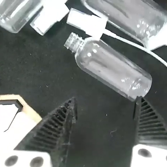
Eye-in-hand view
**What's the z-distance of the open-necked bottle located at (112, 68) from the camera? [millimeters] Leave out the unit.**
191

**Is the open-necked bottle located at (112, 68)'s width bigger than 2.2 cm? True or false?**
true

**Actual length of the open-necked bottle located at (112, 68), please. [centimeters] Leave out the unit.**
12.0

